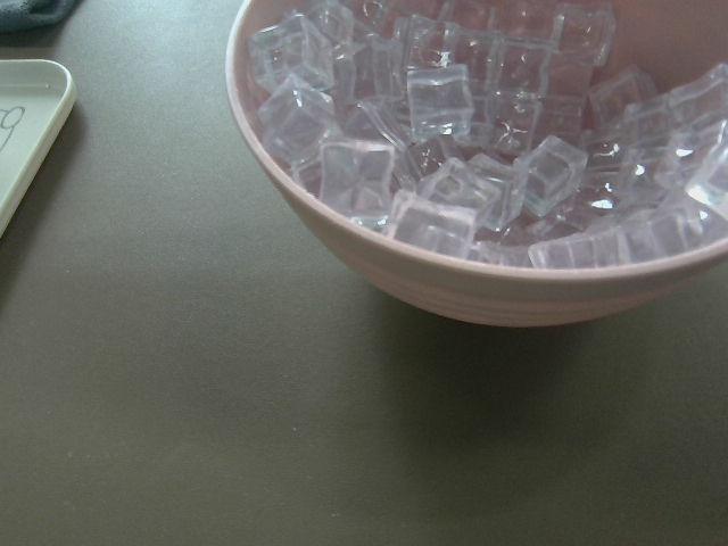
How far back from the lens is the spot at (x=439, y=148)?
approx. 216 mm
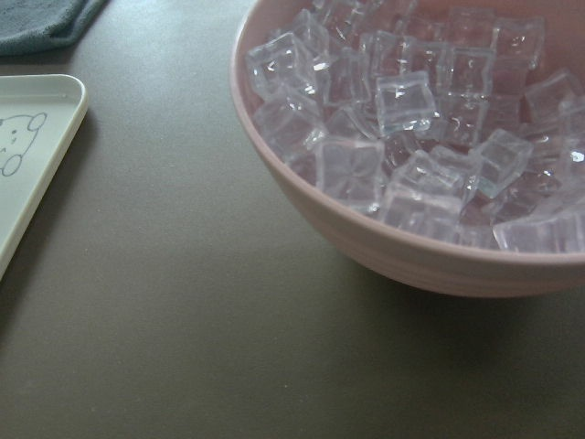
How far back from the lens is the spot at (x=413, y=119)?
approx. 201 mm
